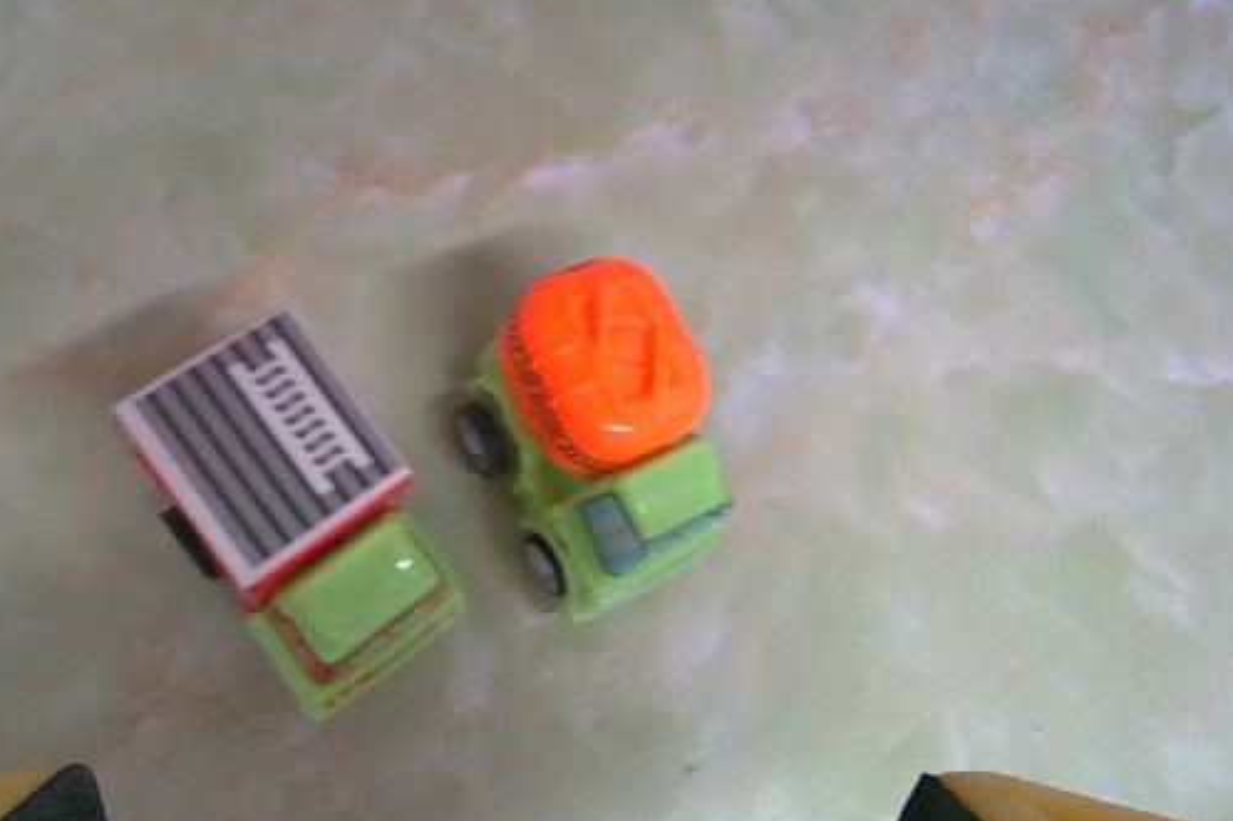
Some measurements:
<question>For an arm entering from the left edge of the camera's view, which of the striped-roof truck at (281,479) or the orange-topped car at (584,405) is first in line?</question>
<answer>the striped-roof truck</answer>
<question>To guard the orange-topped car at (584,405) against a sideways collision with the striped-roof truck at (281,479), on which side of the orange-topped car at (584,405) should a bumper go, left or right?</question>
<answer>left</answer>
